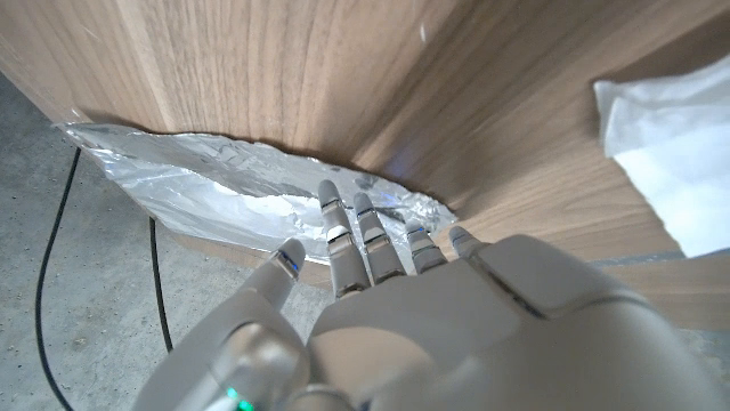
Pick the farther one: the point at 91,99 or the point at 61,295. Use a full sentence.

Of the point at 91,99 and the point at 61,295, the one farther from the camera is the point at 61,295.

Depth of the point at 183,73 from the viewer? Use a full sentence.

Along the camera's viewing axis, the point at 183,73 is 13.6cm out.

How far apart are the point at 183,73 and the point at 192,47 in real space, point to point? Use a full sentence.

Measured point to point, the point at 183,73 and the point at 192,47 are 2.3cm apart.

How far away does the point at 510,125 sit from the point where this was shot? Use a full sentence.

The depth at the point at 510,125 is 12.3cm.

How much distance separates the camera from the point at 549,48? Use a full sentence.

In this image, the depth of the point at 549,48 is roughly 8.9cm.

Does the gap between the lens and the point at 426,91 exceed 7cm? Answer yes or no.

yes

How far are the point at 61,295 and the point at 91,99 from each other? Use a full sentence.

A straight line from the point at 61,295 to the point at 91,99 would be 67.4cm long.

